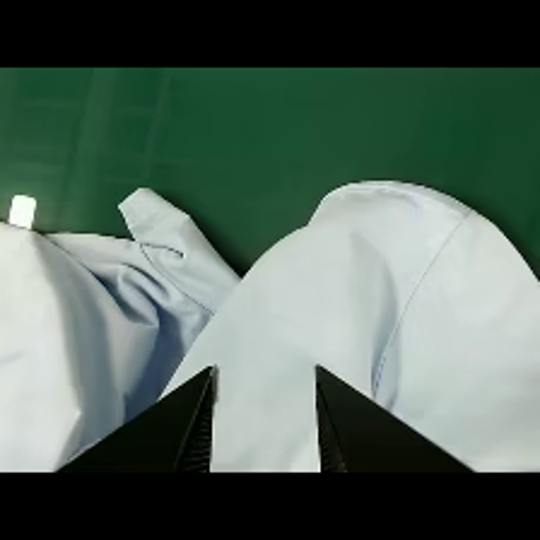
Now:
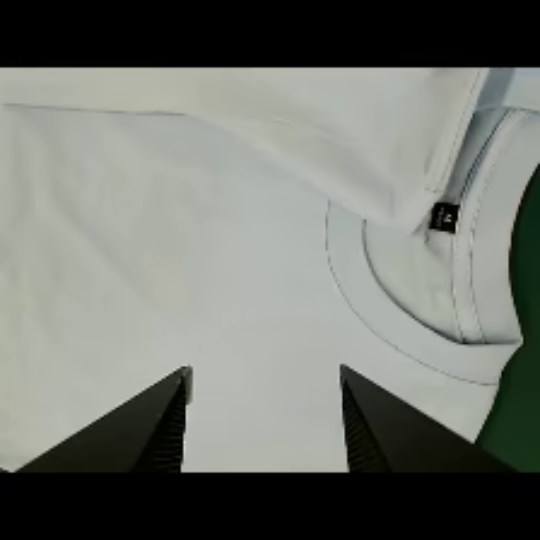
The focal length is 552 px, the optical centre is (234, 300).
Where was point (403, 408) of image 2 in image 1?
on the gripper
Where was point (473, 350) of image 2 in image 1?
out of view
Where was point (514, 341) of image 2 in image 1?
out of view
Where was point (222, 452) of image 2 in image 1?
out of view
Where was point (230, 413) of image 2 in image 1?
out of view
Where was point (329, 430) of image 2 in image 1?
out of view
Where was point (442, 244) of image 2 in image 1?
out of view
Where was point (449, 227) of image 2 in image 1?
out of view
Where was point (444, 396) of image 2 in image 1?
out of view
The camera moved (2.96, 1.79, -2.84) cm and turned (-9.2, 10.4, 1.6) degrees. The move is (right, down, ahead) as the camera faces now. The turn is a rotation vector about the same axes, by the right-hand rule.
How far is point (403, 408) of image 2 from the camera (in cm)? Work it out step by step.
Match in image 1: it moves with the camera, so can't triangulate
Depth by eye ≈ 13.7 cm
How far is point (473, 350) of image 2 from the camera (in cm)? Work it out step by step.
Match in image 1: out of view, so can't triangulate
Depth by eye ≈ 30.7 cm
